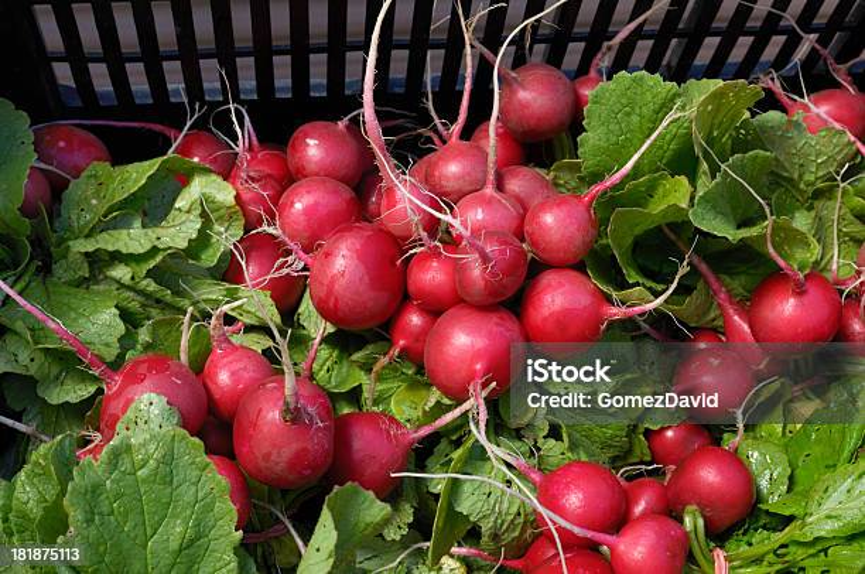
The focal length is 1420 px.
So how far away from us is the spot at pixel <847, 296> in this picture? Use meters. 0.581 m
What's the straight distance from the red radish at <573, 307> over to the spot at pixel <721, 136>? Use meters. 0.097 m
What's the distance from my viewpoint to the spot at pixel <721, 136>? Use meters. 0.574 m
